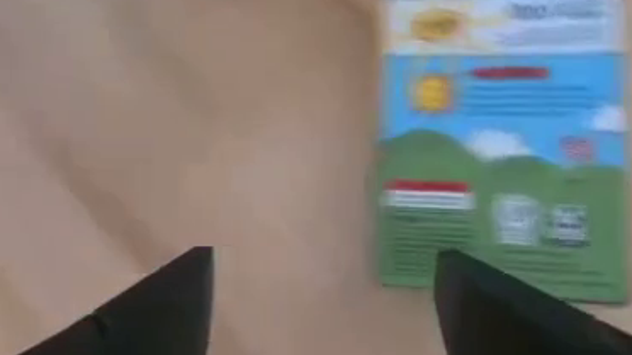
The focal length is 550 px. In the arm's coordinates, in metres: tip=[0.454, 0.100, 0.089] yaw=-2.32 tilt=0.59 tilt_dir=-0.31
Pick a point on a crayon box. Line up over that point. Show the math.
Crayon box: pixel (507, 121)
Spot straight below the gripper: (375, 269)
Offset right in the image ≈ 0.042 m
Offset up in the image ≈ 0.044 m
Image right, in the arm's axes = (cos(yaw), sin(yaw)) = (cos(-2.32), sin(-2.32)) = (-0.681, -0.732)
Image up, in the arm's axes = (-sin(yaw), cos(yaw)) = (0.732, -0.681)
Move = offset right × image right + offset up × image up = 0.042 × (-0.681, -0.732) + 0.044 × (0.732, -0.681) = (0.004, -0.061) m
Goal = tip + move = (0.454, 0.100) + (0.004, -0.061) = (0.458, 0.039) m
Distance to move = √(0.004² + (-0.061)²) = 0.061 m
Lined up before moving (within 0.02 m)? 0.061 ≥ 0.02, so no
